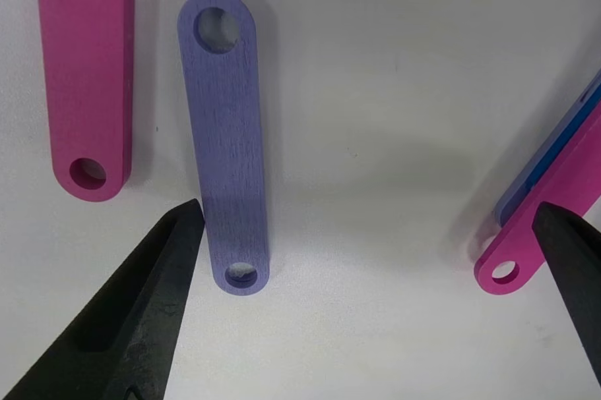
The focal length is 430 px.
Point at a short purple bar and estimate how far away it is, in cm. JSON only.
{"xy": [226, 145], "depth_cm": 11.3}
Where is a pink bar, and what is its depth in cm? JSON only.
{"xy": [87, 98], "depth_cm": 10.3}
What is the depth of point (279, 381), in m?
0.171
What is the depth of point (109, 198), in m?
0.116
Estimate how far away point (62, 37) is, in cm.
9.6
